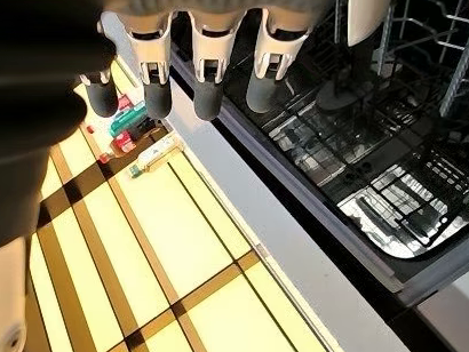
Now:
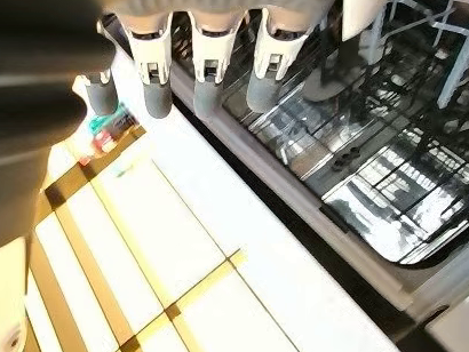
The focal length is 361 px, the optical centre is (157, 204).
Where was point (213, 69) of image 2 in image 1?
on the gripper
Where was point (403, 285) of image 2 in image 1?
[392, 270]
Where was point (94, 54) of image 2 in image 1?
on the gripper
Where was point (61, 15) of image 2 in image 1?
on the gripper
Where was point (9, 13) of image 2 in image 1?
on the gripper
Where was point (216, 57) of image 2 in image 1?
on the gripper
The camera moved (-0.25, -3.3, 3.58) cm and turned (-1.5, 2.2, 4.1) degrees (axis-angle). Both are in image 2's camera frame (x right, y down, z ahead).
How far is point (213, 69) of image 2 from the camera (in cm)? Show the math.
Match in image 1: it moves with the camera, so can't triangulate
Estimated depth ≈ 15.8 cm
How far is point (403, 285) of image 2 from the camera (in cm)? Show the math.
Match in image 1: (392, 270)
Lens distortion: small
With the camera's turn undone = (392, 270) rotated by (1.5, -2.2, -4.1) degrees = (376, 243)
Parallax in y = 243 - 285 = -42 px
Pixels from centre = 243 - 204 = 39 px
Depth = (focal length * move down - pixels from centre * move ahead) / parallax = (361 * (-3.3) - 39 * 3.58) / (-42) = (-1191.3 - 139.62) / (-42) = -1330.92 / (-42) = 31.7 cm
